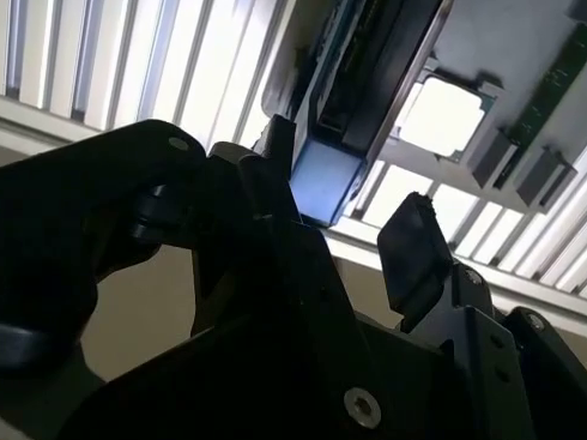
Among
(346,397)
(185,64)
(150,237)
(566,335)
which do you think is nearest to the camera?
(346,397)

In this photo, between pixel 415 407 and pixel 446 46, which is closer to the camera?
pixel 415 407

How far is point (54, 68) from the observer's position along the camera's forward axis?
11.78 inches

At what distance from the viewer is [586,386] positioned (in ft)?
0.31

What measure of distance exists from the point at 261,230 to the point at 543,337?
0.07 metres

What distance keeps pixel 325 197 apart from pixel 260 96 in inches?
6.44

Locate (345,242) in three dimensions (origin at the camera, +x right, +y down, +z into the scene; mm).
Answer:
(39, 17, 357)

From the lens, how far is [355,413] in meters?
0.06

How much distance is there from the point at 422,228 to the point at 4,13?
282 millimetres

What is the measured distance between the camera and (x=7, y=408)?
6.1 cm

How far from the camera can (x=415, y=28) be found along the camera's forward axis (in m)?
0.12

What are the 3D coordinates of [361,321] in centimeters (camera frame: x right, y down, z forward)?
(1.3, 1.9, 9.0)

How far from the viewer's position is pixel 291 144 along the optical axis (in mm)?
140

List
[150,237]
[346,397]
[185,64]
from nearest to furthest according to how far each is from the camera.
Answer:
[346,397] < [150,237] < [185,64]

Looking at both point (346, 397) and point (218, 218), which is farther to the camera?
point (218, 218)

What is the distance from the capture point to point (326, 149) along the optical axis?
0.14 meters

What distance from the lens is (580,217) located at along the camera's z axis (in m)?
0.33

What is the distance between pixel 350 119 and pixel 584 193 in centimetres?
26.1

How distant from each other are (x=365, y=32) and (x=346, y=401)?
0.10 metres

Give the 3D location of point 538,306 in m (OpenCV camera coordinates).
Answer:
(0.204, 0.072, 0.383)

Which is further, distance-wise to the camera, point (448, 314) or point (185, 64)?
point (185, 64)

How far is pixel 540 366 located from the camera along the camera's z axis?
102mm

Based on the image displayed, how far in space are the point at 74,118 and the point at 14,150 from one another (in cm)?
5.2
